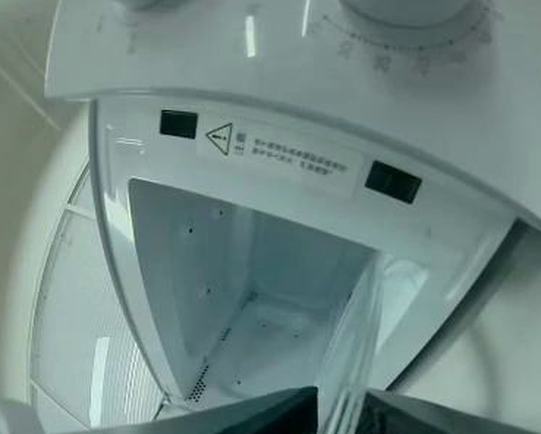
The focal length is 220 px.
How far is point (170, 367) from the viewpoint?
0.627 ft

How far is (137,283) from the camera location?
163mm

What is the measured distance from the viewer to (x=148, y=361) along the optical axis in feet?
0.651

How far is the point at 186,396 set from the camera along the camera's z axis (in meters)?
0.221

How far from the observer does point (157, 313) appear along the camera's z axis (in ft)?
0.565

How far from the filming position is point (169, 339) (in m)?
0.187
